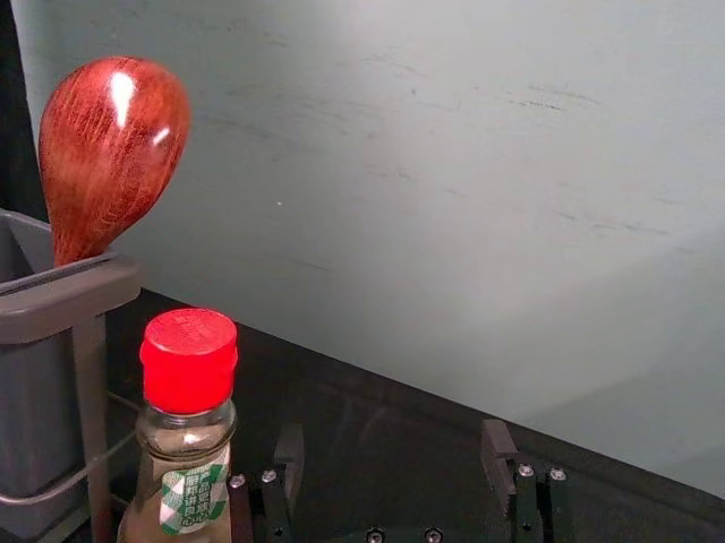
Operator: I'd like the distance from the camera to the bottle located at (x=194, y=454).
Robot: 15.0cm.
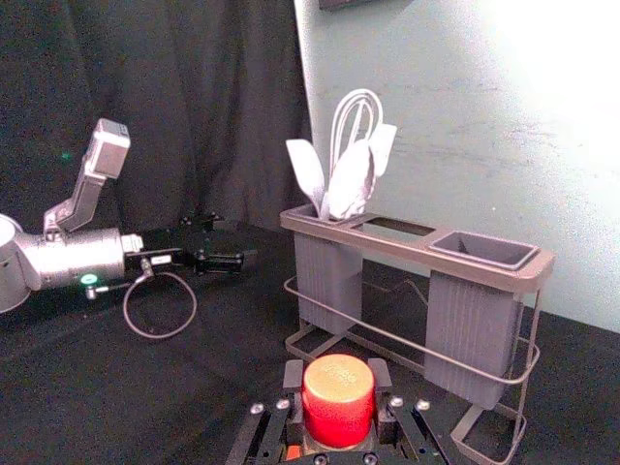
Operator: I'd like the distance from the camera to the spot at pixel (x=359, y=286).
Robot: 39.3cm.
